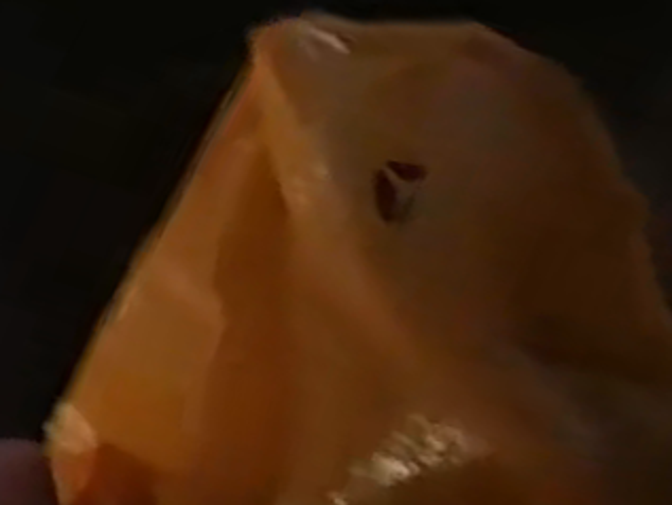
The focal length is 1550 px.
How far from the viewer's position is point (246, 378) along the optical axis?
2.102 ft

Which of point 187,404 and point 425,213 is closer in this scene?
point 187,404

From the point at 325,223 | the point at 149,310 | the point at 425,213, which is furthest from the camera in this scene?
the point at 425,213

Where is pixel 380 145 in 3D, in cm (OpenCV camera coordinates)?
(2.1, -5.0, 73.0)

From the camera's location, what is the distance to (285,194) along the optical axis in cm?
63.6

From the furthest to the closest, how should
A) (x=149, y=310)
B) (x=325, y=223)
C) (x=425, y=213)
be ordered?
(x=425, y=213) > (x=149, y=310) > (x=325, y=223)

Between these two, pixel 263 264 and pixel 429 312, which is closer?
pixel 263 264

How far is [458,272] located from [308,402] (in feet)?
0.49

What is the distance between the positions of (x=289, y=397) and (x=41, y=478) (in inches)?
5.39

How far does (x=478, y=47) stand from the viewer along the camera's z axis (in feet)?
2.29

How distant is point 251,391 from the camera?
2.096ft

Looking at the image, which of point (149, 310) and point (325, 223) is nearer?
point (325, 223)

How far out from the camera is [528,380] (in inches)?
26.67

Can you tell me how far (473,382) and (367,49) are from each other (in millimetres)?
158

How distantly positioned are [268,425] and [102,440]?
9.5 cm

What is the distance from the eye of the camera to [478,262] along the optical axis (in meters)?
0.74

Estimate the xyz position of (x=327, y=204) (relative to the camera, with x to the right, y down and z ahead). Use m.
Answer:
(-0.003, -0.019, 0.630)

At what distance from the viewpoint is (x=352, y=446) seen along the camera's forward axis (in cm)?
62.2

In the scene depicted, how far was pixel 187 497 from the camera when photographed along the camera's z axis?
2.151 feet

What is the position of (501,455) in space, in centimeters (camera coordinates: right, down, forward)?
(7.1, 8.7, 67.8)

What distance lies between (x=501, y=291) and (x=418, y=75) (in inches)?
4.22

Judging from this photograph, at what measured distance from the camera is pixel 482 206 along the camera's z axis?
756 millimetres
